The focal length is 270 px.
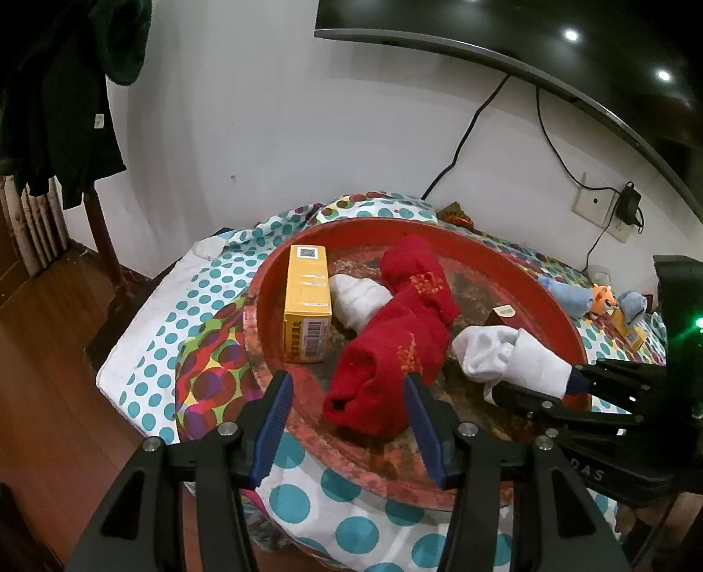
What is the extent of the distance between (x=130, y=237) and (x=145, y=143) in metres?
0.494

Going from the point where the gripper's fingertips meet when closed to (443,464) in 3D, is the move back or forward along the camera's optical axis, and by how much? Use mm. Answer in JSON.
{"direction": "back", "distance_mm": 66}

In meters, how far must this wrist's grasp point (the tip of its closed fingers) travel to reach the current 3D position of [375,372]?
0.019

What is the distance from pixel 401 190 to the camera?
0.476 m

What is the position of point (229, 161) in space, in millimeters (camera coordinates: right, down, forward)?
(-284, -346, 544)

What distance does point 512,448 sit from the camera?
0.066m

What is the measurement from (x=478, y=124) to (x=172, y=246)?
972 mm

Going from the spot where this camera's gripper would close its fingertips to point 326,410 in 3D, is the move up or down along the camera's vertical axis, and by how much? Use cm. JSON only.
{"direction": "down", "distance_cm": 2.8}

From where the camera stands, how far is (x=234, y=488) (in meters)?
0.054

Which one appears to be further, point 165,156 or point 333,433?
point 165,156

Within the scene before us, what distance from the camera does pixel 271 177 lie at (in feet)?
1.782

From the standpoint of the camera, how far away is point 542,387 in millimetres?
136

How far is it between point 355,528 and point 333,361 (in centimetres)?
12.4

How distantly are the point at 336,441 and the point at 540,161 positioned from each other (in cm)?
52.4

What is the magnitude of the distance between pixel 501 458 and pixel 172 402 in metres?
0.372

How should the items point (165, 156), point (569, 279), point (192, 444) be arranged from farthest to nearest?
point (165, 156) > point (569, 279) > point (192, 444)

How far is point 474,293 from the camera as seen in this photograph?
300 millimetres

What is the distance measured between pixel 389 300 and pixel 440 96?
0.396m

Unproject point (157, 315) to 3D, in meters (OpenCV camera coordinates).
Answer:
(-0.341, 0.021, 0.401)

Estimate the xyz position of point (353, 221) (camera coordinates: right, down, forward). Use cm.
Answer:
(0.9, -9.9, 31.6)

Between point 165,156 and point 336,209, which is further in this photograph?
point 165,156

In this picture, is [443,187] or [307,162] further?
[307,162]

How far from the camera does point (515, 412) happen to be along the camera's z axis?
0.140 m

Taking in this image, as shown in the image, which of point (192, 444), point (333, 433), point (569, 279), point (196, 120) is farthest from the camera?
point (196, 120)

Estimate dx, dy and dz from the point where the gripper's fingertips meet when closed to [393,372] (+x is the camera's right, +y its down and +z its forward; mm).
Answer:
(25, 1, 8)

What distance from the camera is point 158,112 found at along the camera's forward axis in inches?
19.24

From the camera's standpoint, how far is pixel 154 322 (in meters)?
0.389
